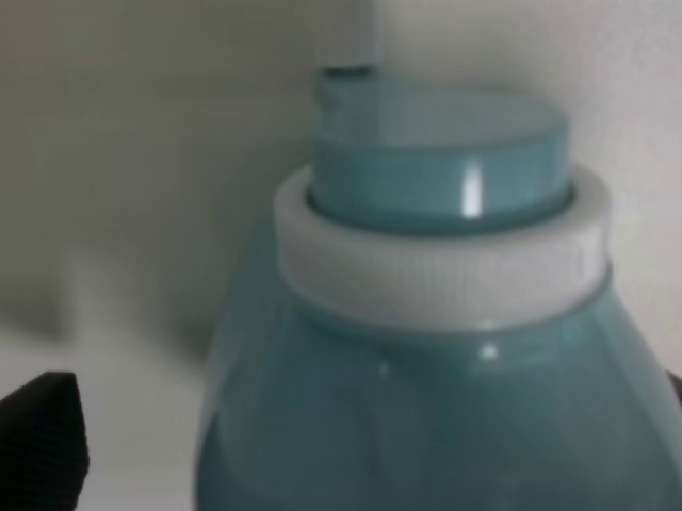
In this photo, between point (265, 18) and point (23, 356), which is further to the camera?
point (23, 356)

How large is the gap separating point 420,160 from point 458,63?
19mm

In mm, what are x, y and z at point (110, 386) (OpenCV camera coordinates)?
(-51, 28, 143)

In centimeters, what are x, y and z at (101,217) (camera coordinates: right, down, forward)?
(-4.7, -0.8, 12.8)

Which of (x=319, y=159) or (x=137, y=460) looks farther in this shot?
(x=137, y=460)

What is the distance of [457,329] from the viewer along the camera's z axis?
5.31 inches

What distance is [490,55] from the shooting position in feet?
0.383

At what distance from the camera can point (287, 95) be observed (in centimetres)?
11.9

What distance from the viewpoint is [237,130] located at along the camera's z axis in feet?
0.400

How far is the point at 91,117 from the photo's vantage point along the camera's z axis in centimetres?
12.1

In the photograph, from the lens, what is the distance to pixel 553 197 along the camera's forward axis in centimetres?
12.7

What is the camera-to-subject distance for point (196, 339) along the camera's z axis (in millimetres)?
139

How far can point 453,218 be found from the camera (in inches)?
5.04

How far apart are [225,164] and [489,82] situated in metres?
0.052

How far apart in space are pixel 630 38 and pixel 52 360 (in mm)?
132

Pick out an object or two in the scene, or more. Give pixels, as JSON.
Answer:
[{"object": "pencil sharpener", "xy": [426, 352]}]

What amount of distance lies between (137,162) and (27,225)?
0.027 m

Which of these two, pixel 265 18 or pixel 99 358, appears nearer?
pixel 265 18
